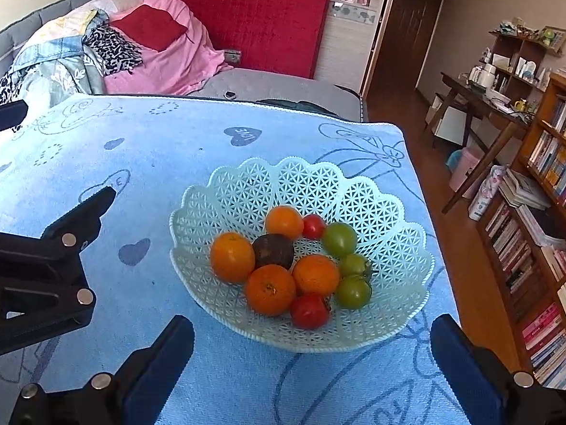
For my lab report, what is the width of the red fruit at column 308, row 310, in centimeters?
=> 2.8 centimeters.
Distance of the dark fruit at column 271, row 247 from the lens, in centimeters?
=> 24.4 centimeters.
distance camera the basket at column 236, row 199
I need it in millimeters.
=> 290 millimeters.
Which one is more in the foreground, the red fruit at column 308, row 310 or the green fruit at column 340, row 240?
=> The red fruit.
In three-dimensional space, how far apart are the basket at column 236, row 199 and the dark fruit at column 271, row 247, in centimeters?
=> 7.7 centimeters.
